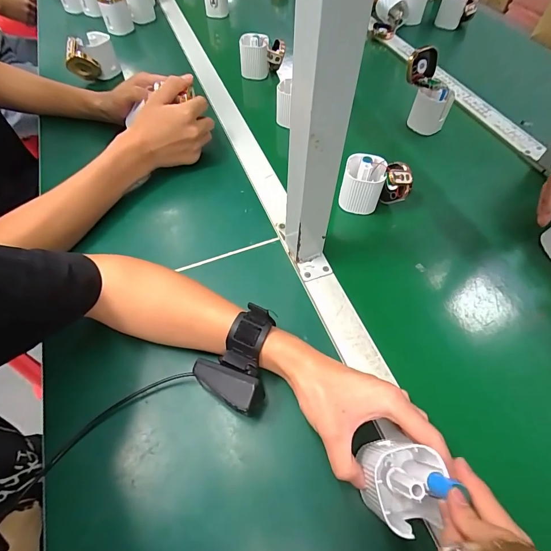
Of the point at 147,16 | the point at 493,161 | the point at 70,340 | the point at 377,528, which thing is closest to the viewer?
the point at 377,528

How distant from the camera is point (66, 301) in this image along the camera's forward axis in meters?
0.286

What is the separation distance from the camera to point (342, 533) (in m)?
0.286

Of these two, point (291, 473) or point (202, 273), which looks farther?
point (202, 273)

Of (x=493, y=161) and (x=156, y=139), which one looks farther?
(x=493, y=161)

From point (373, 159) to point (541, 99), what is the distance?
0.733m

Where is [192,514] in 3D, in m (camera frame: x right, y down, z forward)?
(-0.072, 0.205, 0.299)

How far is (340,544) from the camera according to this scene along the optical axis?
28.3cm

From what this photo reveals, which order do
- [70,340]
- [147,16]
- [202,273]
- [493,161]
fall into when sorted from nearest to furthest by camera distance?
1. [70,340]
2. [202,273]
3. [493,161]
4. [147,16]

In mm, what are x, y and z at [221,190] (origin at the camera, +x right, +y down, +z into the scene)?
(-82, -129, 504)

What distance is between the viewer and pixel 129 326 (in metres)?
0.346

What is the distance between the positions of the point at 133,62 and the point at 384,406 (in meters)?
0.954

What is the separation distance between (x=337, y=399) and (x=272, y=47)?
693 mm

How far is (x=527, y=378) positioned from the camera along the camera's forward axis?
1.445ft

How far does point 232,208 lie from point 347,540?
0.391m

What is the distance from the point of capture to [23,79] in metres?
0.572

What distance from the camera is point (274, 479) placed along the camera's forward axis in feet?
1.019

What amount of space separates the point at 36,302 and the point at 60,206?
0.219 m

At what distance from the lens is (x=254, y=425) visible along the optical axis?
330 millimetres

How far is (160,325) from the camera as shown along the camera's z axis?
333 mm

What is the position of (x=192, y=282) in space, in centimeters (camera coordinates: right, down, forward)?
(-8.7, 0.7, 35.4)

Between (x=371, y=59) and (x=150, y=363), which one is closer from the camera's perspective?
(x=150, y=363)

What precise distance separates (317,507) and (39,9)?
1.419 metres
